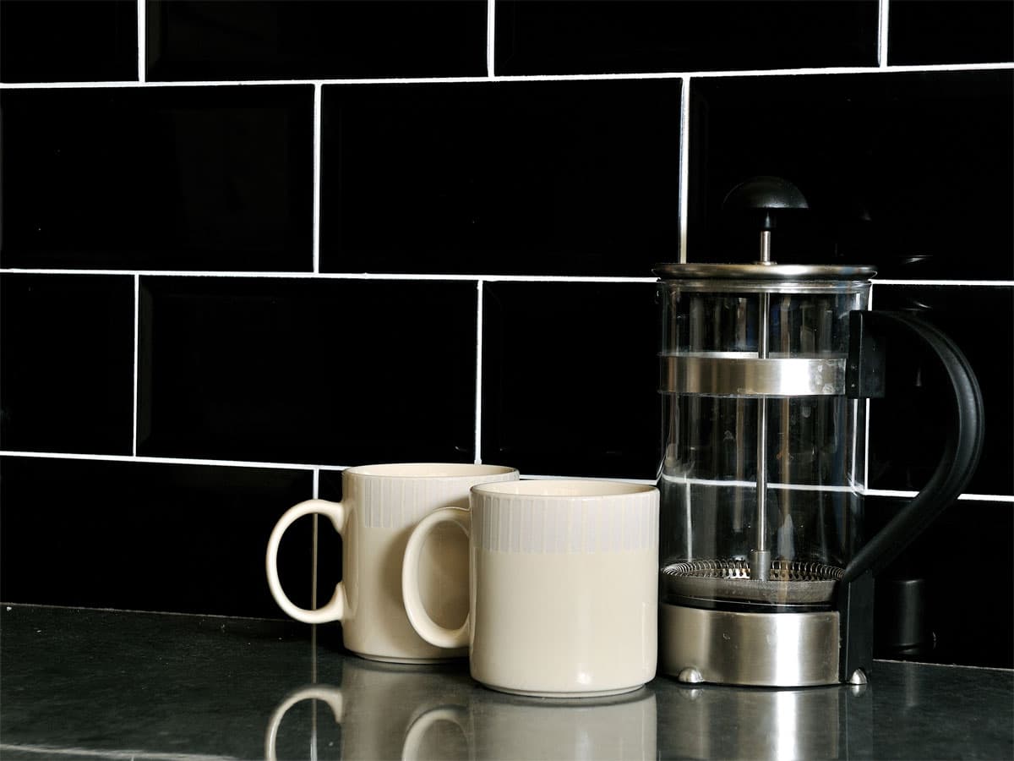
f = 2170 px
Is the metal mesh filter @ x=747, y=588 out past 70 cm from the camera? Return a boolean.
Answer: true
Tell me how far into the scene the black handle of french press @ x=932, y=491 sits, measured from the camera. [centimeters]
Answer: 96.8 cm
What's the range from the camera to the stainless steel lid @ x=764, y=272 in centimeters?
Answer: 100.1 cm
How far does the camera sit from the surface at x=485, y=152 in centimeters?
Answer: 113.8 cm
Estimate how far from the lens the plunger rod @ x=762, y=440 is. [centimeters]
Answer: 103.4 cm
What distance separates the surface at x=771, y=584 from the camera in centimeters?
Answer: 101.1 cm
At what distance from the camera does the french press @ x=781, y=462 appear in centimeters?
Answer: 104.2 cm
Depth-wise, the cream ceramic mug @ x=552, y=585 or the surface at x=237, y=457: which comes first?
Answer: the cream ceramic mug @ x=552, y=585
